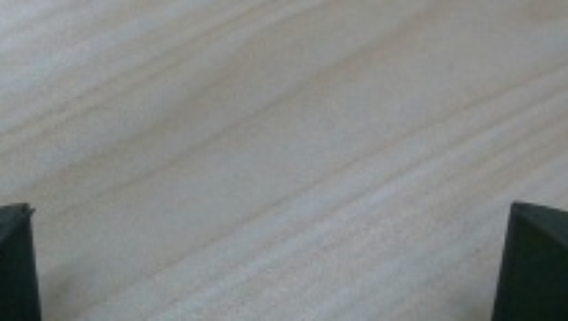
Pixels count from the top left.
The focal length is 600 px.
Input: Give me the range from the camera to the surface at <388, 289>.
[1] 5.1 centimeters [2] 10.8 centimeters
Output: [2] 10.8 centimeters
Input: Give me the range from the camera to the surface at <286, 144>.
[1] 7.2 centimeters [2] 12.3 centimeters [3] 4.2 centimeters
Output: [2] 12.3 centimeters
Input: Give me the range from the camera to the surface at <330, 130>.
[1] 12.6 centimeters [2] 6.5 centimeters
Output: [1] 12.6 centimeters
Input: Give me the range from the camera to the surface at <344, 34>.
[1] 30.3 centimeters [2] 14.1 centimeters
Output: [2] 14.1 centimeters
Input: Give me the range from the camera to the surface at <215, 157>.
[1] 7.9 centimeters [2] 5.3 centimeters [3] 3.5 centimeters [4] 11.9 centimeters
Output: [4] 11.9 centimeters
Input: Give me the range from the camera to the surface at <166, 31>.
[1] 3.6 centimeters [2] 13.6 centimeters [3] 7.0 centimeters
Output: [2] 13.6 centimeters
